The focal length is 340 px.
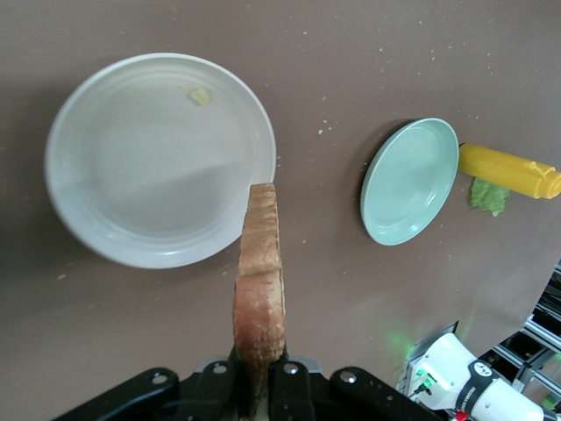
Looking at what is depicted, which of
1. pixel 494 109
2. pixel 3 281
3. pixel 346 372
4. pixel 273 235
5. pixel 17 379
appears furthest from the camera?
pixel 494 109

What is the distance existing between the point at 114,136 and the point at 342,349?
53.9cm

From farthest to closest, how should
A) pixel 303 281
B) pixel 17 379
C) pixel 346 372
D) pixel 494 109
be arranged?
pixel 494 109 > pixel 303 281 > pixel 17 379 > pixel 346 372

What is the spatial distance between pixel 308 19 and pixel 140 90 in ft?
0.590

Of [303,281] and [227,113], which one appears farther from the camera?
[303,281]

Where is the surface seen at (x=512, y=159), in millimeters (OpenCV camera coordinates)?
(342, -82, 503)

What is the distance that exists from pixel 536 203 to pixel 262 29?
85.0 cm

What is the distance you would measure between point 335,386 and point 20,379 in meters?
0.374

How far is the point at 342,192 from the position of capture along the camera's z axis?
462 mm

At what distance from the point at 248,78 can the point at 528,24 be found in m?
0.480

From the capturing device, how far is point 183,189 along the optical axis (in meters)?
0.324

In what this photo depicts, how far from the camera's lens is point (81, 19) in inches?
9.74

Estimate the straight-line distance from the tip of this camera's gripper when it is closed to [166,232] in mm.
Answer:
207

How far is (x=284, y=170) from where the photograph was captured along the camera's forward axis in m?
0.397

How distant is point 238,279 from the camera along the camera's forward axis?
0.130m

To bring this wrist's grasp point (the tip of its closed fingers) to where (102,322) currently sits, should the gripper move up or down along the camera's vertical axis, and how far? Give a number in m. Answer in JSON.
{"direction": "down", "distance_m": 0.051}

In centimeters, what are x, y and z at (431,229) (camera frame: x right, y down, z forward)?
(27.3, 2.8, 62.4)

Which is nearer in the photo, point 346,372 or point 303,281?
point 346,372

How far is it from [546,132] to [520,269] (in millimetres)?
463

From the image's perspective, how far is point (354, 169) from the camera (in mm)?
456

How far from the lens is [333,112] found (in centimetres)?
40.0

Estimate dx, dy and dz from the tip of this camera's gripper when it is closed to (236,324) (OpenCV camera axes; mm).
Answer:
(-7, -23, -43)

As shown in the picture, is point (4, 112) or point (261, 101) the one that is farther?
point (261, 101)

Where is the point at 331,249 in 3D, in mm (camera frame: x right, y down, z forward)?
(71, 52, 500)

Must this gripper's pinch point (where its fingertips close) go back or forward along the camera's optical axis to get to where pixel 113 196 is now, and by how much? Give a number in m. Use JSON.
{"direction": "forward", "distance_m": 0.133}

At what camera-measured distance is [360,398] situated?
9.9 centimetres

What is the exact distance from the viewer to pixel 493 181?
528 millimetres
